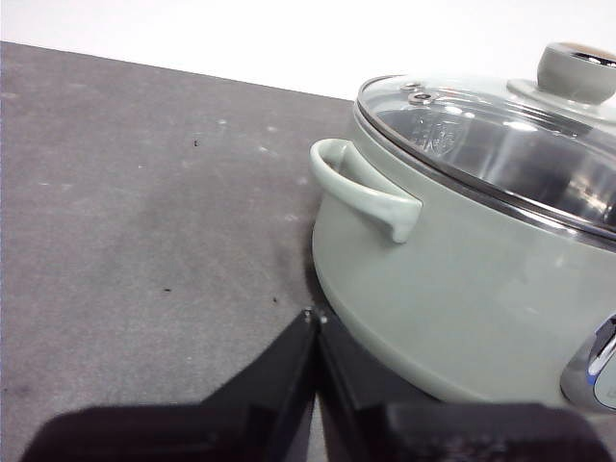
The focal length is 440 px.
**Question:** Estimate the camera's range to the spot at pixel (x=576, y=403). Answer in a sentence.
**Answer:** The spot at pixel (x=576, y=403) has a depth from the camera of 231 mm.

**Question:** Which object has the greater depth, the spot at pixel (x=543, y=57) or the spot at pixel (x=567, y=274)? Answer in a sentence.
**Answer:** Of the spot at pixel (x=543, y=57) and the spot at pixel (x=567, y=274), the one with the larger depth is the spot at pixel (x=543, y=57).

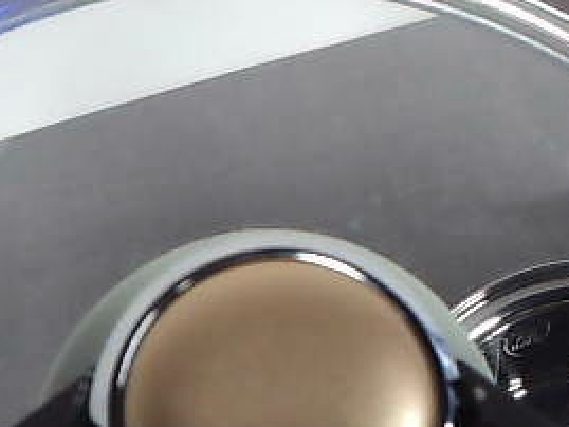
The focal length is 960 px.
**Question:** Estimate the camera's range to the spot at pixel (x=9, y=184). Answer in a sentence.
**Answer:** The spot at pixel (x=9, y=184) has a depth from the camera of 840 mm.

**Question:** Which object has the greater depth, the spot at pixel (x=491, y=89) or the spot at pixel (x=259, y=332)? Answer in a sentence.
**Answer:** Of the spot at pixel (x=491, y=89) and the spot at pixel (x=259, y=332), the one with the larger depth is the spot at pixel (x=491, y=89).

